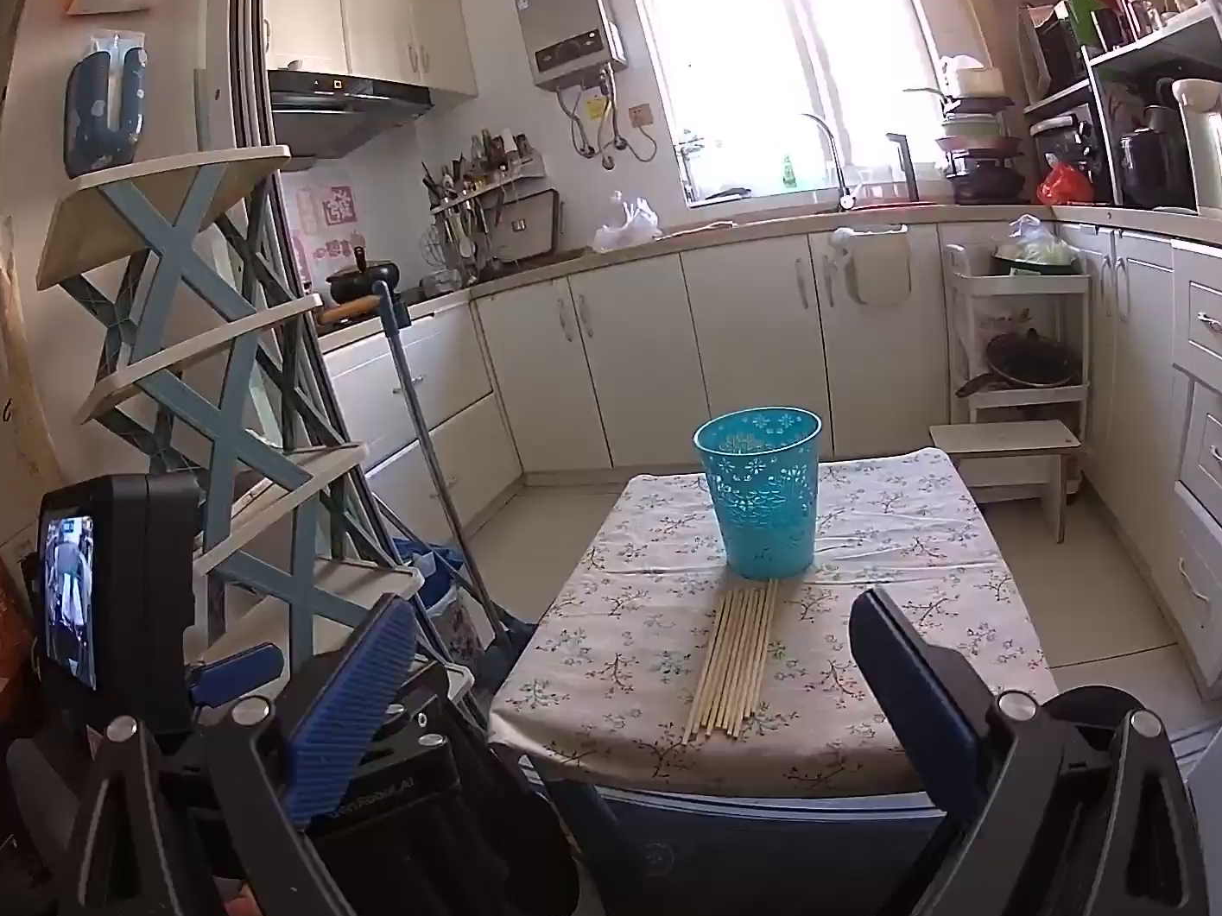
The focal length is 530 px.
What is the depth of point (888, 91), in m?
1.474
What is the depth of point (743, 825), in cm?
65.1
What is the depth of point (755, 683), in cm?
42.5
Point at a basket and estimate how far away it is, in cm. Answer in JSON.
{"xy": [756, 454], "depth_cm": 49.9}
